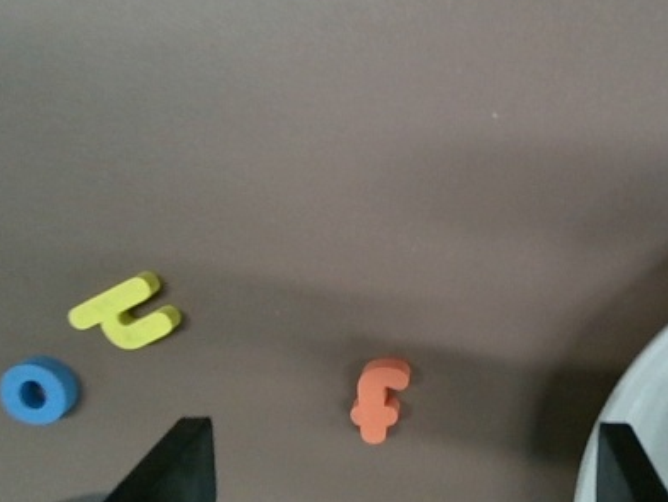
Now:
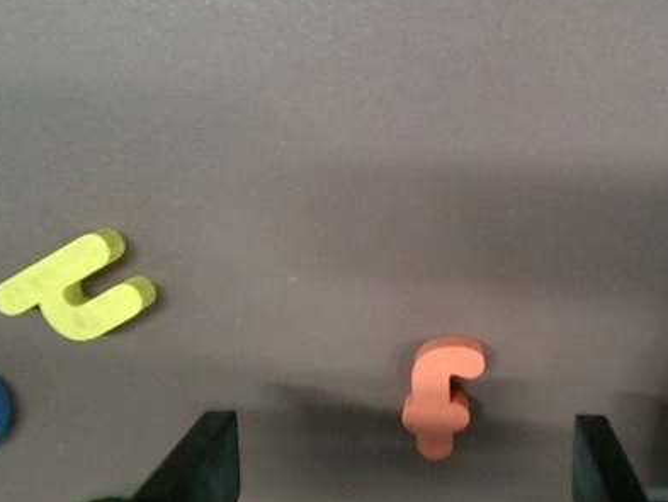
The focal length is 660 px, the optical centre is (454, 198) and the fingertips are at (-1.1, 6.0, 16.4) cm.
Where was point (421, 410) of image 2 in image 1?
[364, 411]
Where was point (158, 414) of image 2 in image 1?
[180, 402]
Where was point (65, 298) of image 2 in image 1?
[118, 320]
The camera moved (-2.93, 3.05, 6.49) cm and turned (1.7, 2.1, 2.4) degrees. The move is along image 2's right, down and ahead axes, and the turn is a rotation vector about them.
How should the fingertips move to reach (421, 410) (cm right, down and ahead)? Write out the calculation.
Same point in image 1: (364, 411)
Lens distortion: small
With the camera's turn undone = (364, 411) rotated by (-1.7, -2.1, -2.4) degrees = (348, 438)
Shift in x = 348 - 421 = -73 px
Pixels from centre = 348 - 454 = -106 px
Depth = (focal length * move right - pixels from centre * move ahead) / shift = (660 * (-2.93) - (-106) * 6.49) / (-73) = (-1933.8 - (-687.94)) / (-73) = -1245.86 / (-73) = 17.1 cm
Right of the camera = (x - centre x) * depth / focal length = (421 - 454) * 17.1 / 660 = -0.9 cm
Down from the camera = (y - centre y) * depth / focal length = (410 - 198) * 17.1 / 660 = 5.5 cm
Offset = (right, down, depth) - fingertips = (-0.9, 5.5, 17.1) - (-1.1, 6.0, 16.4) = (0.2, -0.5, 0.7) cm
Between the fingers? maybe
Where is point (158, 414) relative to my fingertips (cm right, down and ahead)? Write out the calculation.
Same point in image 1: (180, 402)
Lens distortion: small
With the camera's turn undone = (180, 402) rotated by (-1.7, -2.1, -2.4) degrees = (158, 439)
Shift in y = 439 - 414 = 25 px
Pixels from centre = 439 - 198 = 241 px
Depth = (focal length * move down - pixels from centre * move ahead) / shift = (660 * 3.05 - 241 * 6.49) / 25 = (2013 - 1564.09) / 25 = 448.91 / 25 = 18.0 cm
Right of the camera = (x - centre x) * depth / focal length = (158 - 454) * 18.0 / 660 = -8.1 cm
Down from the camera = (y - centre y) * depth / focal length = (414 - 198) * 18.0 / 660 = 5.9 cm
Offset = (right, down, depth) - fingertips = (-8.1, 5.9, 18.0) - (-1.1, 6.0, 16.4) = (-7.0, -0.1, 1.6) cm
Between the fingers? no
